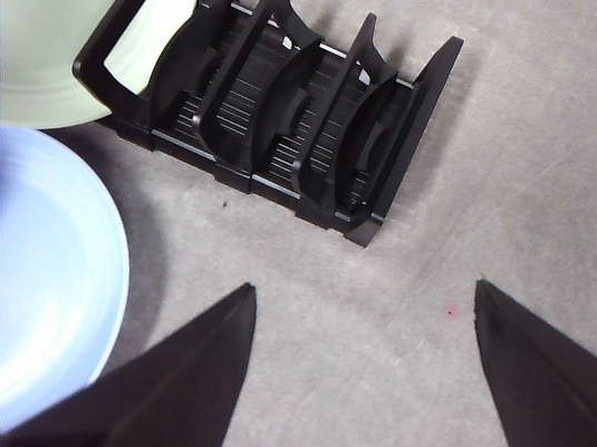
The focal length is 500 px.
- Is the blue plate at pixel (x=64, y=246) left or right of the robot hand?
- left
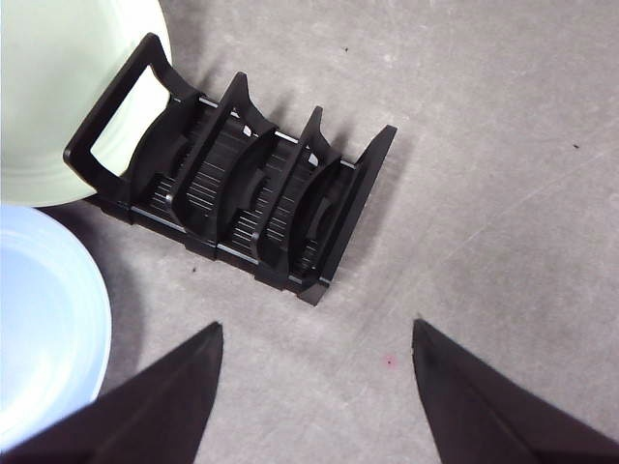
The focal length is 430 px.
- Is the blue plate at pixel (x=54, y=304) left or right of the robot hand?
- left
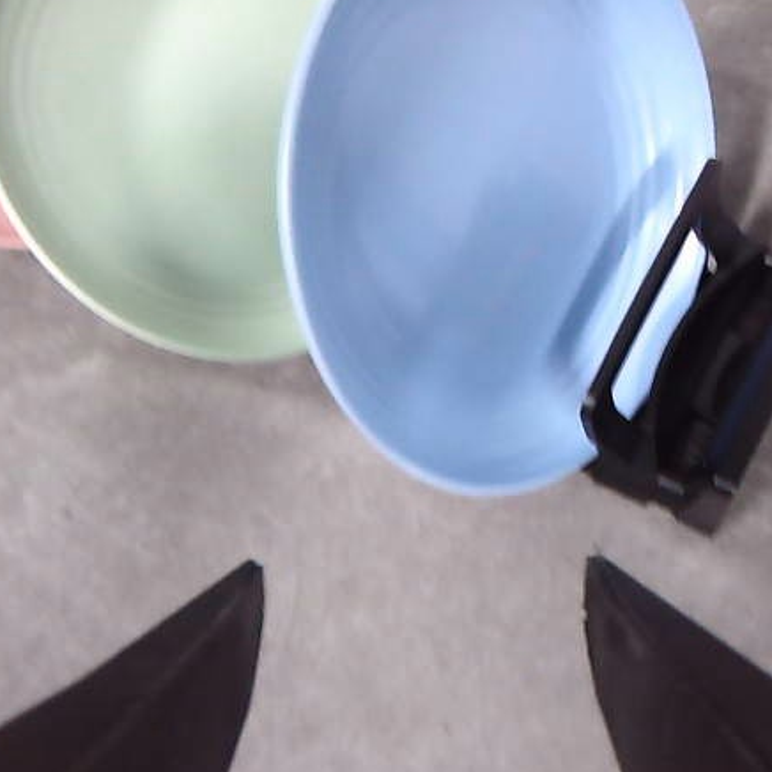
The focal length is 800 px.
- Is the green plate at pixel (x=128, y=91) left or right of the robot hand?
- left
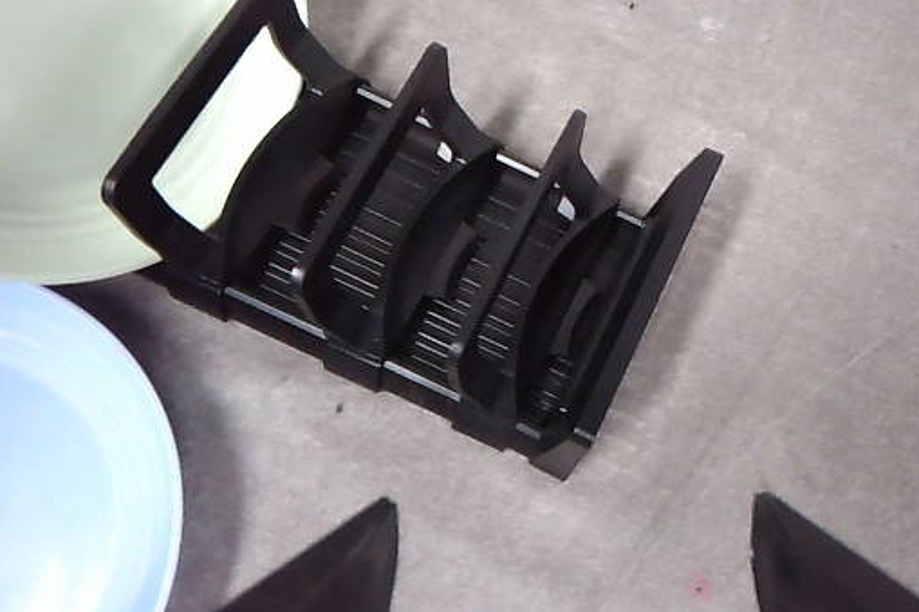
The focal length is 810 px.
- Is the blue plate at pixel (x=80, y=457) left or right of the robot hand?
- left
